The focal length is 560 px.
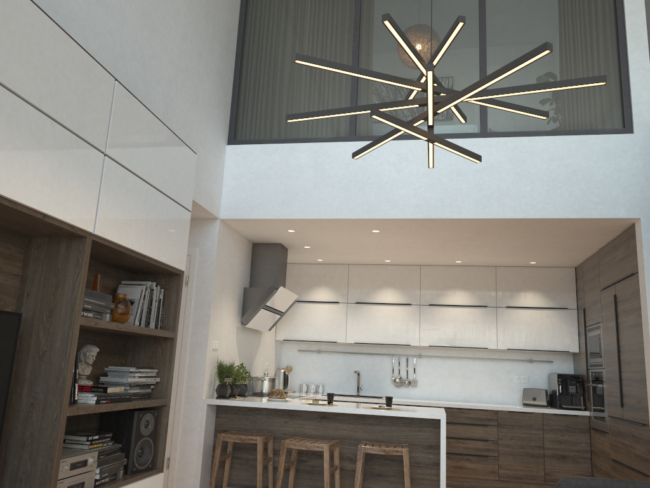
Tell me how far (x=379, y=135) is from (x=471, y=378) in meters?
3.26

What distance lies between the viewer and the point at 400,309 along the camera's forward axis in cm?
661

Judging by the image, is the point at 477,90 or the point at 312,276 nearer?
the point at 477,90

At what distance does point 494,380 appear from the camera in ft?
21.5

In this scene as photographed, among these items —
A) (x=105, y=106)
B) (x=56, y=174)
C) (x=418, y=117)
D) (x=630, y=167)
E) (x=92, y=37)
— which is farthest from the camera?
(x=630, y=167)

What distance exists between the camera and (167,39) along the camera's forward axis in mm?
4031

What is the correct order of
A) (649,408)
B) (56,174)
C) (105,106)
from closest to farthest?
(56,174) < (105,106) < (649,408)

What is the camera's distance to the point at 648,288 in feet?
13.9

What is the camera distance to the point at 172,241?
11.0 feet

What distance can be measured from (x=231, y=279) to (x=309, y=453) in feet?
5.65

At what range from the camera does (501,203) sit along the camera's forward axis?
4586mm

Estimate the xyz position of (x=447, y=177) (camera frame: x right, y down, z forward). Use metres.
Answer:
(1.03, -0.56, 4.72)

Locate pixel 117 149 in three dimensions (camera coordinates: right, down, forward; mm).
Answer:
(-1024, -464, 2773)

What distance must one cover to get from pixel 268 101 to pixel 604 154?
2.93 m

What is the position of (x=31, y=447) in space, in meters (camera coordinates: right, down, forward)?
(-1.25, 0.87, 2.40)

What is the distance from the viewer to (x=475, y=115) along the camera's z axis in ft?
15.9

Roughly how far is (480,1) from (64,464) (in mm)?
4785

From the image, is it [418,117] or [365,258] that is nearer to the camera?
[418,117]

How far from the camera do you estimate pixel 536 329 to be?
6.28 m

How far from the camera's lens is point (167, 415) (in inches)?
132

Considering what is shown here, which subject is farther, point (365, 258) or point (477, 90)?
point (365, 258)

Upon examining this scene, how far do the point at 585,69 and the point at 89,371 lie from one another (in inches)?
174

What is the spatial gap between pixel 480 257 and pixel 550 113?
184 cm
